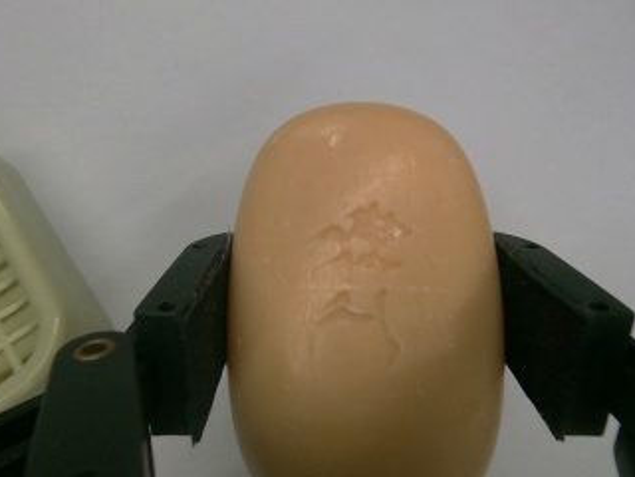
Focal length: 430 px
which farther point x=522, y=446 or point x=401, y=311 - Point x=522, y=446.
camera range to point x=610, y=70 - 0.206m.
range to point x=131, y=372 - 0.060m.
est. distance point x=610, y=70 to point x=348, y=384 - 0.218m.
